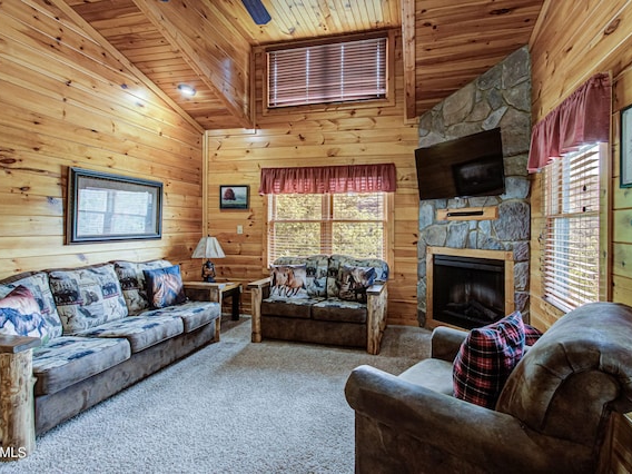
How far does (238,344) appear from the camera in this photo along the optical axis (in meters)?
3.90

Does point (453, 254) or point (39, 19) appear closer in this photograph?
point (39, 19)

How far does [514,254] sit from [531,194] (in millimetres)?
592

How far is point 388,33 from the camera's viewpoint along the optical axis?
454cm

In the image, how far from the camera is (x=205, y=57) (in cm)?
410

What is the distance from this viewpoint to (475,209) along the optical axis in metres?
3.78

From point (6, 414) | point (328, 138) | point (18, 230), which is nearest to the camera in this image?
point (6, 414)

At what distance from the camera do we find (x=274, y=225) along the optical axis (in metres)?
5.07

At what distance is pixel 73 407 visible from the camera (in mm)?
2365

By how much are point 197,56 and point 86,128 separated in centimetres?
141

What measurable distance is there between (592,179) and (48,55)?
4277 millimetres

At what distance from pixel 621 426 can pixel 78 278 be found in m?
3.86

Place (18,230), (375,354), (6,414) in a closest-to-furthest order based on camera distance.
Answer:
(6,414) < (18,230) < (375,354)

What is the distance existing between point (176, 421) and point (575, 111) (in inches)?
125

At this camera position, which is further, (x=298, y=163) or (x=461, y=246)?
(x=298, y=163)

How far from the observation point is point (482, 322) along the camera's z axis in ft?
12.4

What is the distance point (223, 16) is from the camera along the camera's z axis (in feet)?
14.3

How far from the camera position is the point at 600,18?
203 cm

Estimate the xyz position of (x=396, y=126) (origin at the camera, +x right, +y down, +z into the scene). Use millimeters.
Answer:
(1037, -1418, 4544)

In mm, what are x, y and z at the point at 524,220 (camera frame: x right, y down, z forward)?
(2004, -155, 3377)

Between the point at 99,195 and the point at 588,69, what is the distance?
13.5ft

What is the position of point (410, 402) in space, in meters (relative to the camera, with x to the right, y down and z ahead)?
(0.36, 0.63, 1.35)
